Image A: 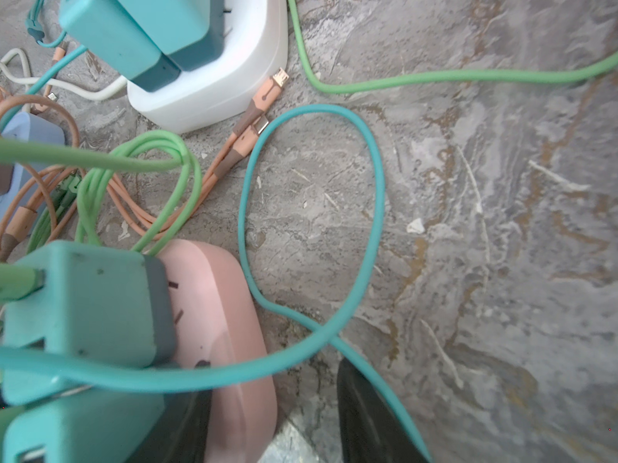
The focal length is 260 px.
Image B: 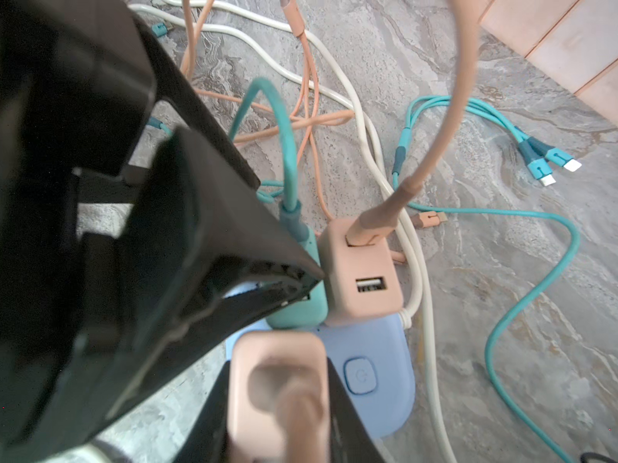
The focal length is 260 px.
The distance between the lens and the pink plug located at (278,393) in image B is 6 cm.
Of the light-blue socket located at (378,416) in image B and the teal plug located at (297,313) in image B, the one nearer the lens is the teal plug.
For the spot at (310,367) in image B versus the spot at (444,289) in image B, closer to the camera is the spot at (310,367) in image B.
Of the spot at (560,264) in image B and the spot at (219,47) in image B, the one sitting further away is the spot at (219,47) in image B.
